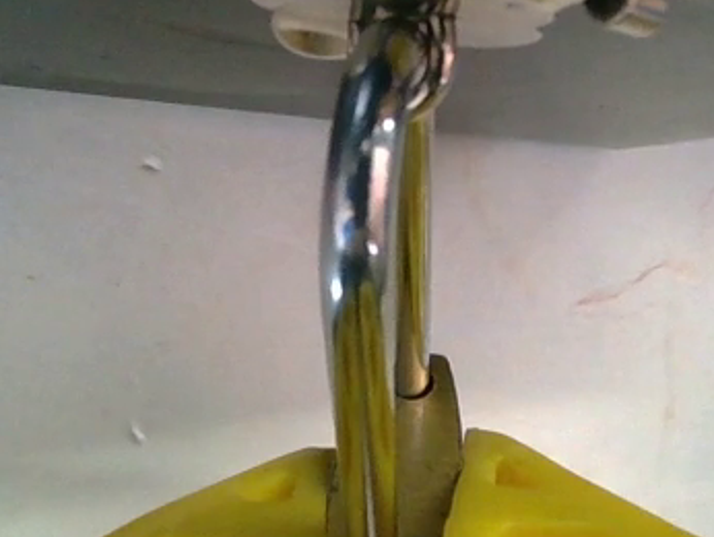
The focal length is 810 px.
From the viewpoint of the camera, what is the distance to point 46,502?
0.348 feet

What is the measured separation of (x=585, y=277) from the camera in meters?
0.17

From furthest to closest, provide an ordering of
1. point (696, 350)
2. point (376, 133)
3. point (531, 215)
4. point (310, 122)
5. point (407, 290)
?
point (696, 350) > point (531, 215) > point (310, 122) > point (407, 290) > point (376, 133)

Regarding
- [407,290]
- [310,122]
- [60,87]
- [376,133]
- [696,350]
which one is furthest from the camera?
[696,350]

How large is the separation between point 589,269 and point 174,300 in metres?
0.10

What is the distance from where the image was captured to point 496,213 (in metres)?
0.15

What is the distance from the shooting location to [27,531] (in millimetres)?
105

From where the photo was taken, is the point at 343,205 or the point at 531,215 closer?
the point at 343,205

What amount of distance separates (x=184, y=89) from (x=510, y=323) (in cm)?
8.3

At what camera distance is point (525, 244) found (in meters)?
0.16

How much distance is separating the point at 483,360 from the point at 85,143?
0.08 m

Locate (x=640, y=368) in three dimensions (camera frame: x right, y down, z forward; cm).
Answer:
(6.5, 2.3, 18.7)

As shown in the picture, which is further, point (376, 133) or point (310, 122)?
point (310, 122)

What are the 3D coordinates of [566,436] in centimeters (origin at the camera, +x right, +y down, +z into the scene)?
(4.3, 3.4, 17.1)

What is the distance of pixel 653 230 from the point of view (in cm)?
19.0

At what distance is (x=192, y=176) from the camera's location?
0.12 m

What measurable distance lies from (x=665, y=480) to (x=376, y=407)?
15.4cm

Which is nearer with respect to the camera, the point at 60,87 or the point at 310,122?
the point at 60,87

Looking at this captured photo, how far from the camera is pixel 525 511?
0.248 feet

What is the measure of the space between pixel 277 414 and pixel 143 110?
0.163 feet

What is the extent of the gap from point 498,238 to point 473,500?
0.276ft

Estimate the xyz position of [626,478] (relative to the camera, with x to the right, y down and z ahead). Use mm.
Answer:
(61, 47, 186)

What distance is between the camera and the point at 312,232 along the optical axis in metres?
0.13
